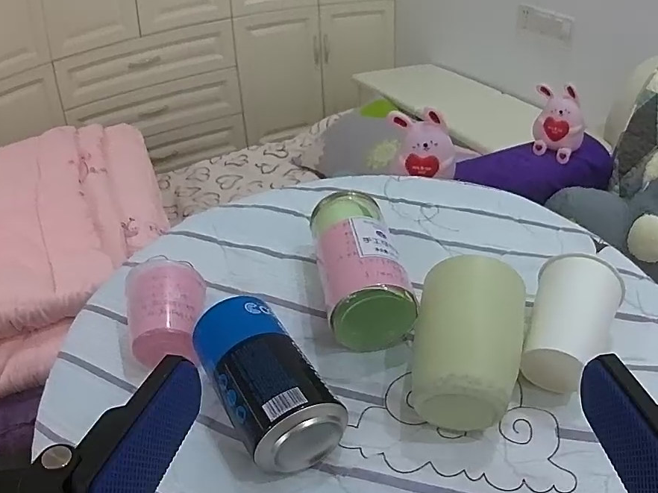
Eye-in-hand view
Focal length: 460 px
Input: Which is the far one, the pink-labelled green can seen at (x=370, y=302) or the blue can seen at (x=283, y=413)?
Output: The pink-labelled green can
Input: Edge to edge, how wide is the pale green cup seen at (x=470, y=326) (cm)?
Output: 7.0 cm
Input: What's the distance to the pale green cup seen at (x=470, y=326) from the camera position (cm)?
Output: 28.0 cm
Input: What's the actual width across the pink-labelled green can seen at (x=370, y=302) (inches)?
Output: 2.4 in
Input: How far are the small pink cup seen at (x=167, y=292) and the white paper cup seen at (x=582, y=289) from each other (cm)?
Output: 30.2 cm
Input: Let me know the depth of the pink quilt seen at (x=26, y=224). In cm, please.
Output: 76.1 cm
